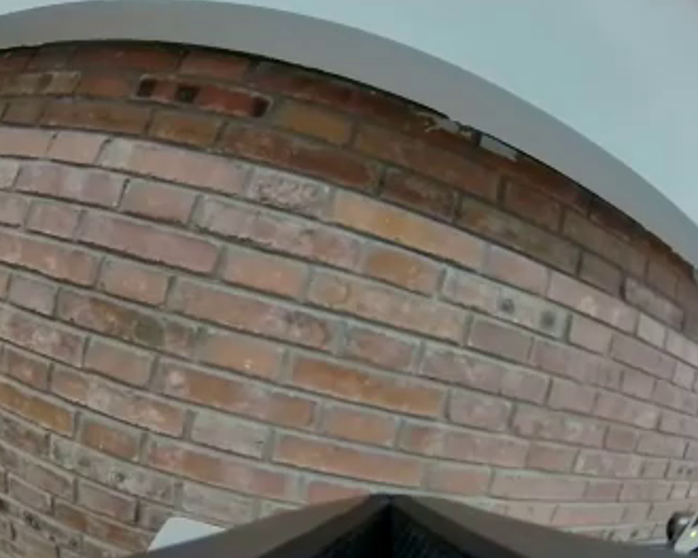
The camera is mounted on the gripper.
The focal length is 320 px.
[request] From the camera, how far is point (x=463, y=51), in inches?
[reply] about 13.3 in
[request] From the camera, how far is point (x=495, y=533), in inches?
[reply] about 2.3 in
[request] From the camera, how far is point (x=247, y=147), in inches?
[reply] about 17.9 in
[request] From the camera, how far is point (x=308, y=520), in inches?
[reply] about 2.9 in
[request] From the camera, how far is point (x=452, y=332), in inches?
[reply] about 17.7 in
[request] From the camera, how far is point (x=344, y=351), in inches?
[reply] about 17.1 in
